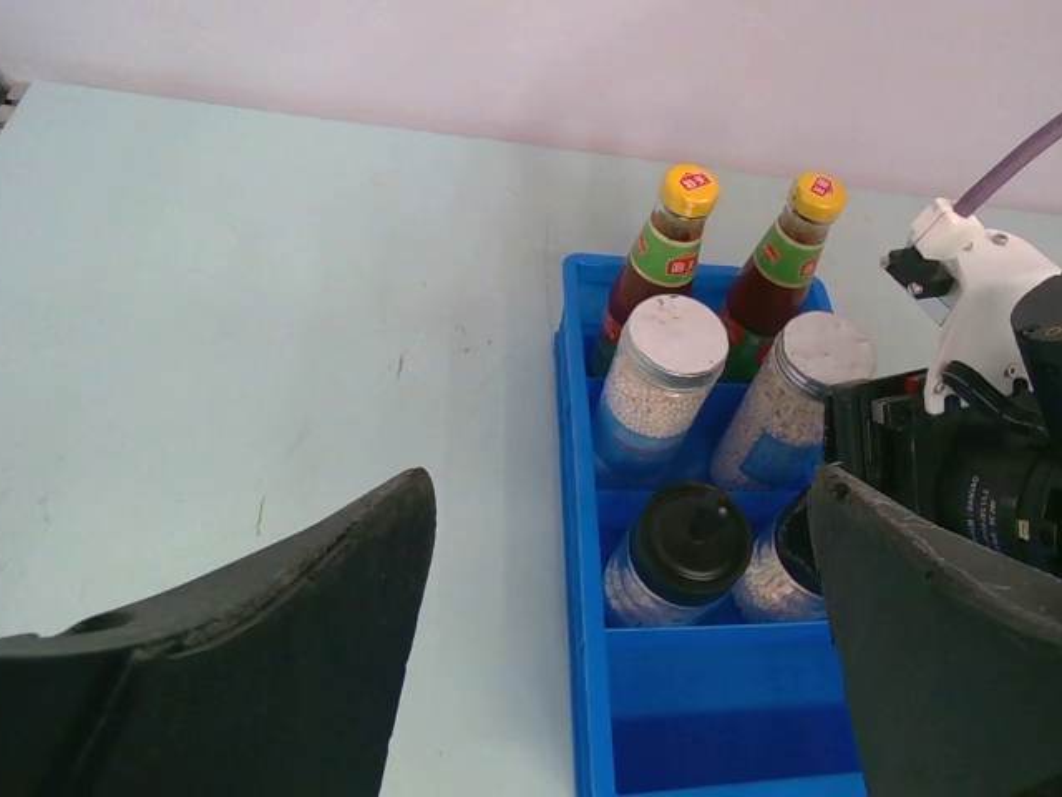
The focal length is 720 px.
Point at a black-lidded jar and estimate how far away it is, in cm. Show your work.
Position in the image: (676, 565)
Edge pixels: (628, 531), (724, 597)
Size in the image = √((724 − 628)² + (597 − 531)²) = 116 px
Real size ≈ 5.9 cm
Distance from the camera = focal length × real size / size in the image = 720 × 5.9 / 116 = 36.6 cm
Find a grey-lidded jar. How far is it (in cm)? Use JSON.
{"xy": [823, 352], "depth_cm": 40.4}
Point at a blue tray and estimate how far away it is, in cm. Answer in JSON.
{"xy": [711, 714], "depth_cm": 42.8}
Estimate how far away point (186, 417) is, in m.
0.462
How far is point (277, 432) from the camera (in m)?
0.470
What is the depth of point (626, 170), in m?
0.695
